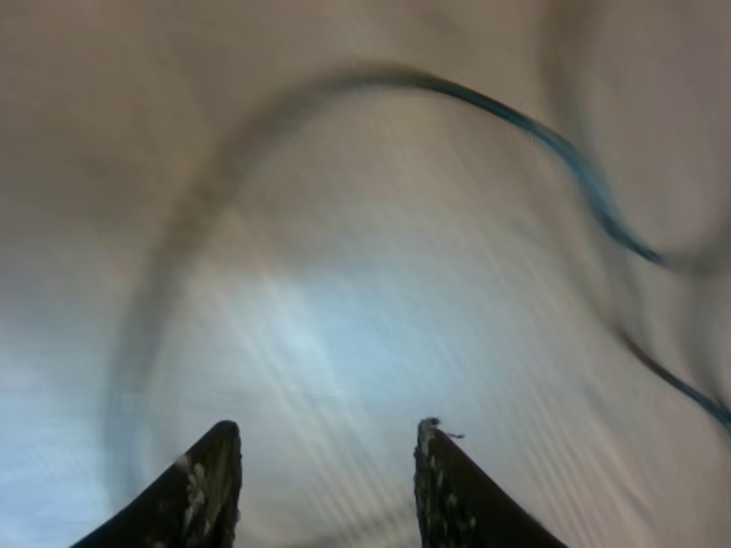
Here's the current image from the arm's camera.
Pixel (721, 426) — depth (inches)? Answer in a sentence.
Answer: The depth of pixel (721, 426) is 12.0 in.
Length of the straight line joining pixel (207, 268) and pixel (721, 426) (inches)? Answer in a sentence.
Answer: The actual distance between pixel (207, 268) and pixel (721, 426) is close to 12.2 in.
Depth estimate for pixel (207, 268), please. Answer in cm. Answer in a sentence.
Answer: In camera coordinates, pixel (207, 268) has a depth of 22.2 cm.
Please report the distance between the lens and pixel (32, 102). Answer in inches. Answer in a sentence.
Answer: The distance from the camera to pixel (32, 102) is 7.7 in.
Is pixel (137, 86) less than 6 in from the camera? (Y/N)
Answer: N
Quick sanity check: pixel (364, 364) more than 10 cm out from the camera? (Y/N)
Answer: Y
